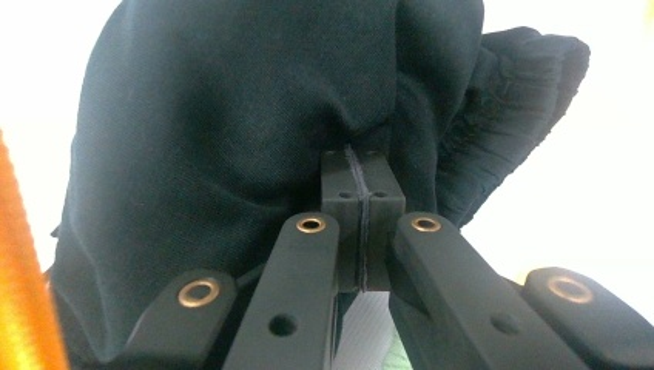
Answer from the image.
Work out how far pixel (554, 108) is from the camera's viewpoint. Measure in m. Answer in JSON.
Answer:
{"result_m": 0.154}
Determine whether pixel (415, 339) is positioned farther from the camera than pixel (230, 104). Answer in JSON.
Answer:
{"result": false}
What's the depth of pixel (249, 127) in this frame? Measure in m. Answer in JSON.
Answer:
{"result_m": 0.094}
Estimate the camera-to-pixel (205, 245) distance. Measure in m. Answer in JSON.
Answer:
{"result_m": 0.096}
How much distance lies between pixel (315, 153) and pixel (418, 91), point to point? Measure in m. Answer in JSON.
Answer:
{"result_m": 0.049}
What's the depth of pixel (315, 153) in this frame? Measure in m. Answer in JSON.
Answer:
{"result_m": 0.106}
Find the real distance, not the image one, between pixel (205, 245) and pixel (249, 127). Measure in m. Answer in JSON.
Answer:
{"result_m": 0.036}
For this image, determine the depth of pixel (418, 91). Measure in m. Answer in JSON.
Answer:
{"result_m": 0.125}
